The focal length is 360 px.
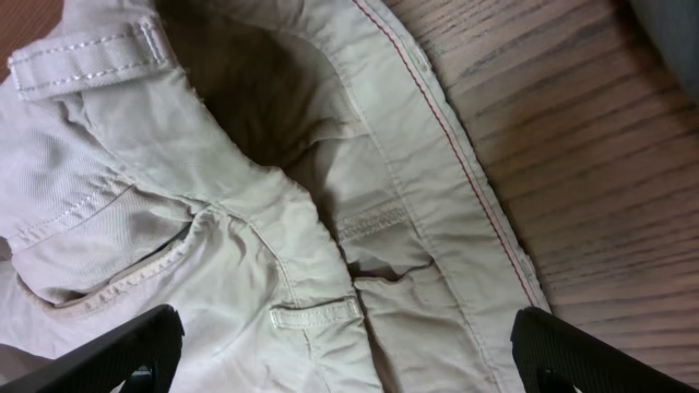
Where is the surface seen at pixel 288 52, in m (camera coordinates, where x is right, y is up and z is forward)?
(-0.028, 0.070, 0.173)

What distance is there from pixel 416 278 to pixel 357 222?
0.044 m

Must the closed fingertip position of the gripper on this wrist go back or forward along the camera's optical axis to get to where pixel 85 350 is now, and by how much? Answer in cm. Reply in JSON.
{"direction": "back", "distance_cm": 2.8}

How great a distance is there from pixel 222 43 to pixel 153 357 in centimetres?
15.4

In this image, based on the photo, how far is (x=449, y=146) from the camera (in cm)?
16.3

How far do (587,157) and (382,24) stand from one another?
10.4 centimetres

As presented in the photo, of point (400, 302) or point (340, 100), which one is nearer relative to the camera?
point (340, 100)

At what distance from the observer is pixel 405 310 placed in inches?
7.71

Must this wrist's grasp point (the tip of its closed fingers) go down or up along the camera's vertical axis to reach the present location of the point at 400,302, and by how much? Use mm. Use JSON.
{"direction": "down", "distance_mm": 25}

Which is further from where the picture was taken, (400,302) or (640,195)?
(400,302)

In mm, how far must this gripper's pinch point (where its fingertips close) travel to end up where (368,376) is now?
124

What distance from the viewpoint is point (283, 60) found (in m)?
0.175

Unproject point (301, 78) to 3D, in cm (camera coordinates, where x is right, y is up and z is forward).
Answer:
(-2.2, 5.8, 17.5)

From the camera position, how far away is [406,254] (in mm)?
187

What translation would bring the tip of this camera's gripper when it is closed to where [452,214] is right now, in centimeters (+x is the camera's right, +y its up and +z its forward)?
(5.2, 2.5, 7.8)

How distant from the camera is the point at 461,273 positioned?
7.09 inches

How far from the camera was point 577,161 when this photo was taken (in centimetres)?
14.9

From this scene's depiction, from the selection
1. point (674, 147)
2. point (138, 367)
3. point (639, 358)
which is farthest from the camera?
point (639, 358)

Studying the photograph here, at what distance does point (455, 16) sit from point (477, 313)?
14.3cm

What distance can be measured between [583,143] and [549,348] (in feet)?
0.339

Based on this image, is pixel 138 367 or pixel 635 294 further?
pixel 635 294

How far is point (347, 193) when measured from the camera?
185 millimetres

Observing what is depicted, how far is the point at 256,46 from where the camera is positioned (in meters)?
0.178

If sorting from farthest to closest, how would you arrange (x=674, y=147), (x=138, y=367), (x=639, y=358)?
(x=639, y=358), (x=674, y=147), (x=138, y=367)

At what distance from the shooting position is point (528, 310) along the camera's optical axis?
0.088 meters

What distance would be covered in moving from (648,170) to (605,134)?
2.2 centimetres

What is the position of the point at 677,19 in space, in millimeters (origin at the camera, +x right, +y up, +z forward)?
(102, 54, 109)
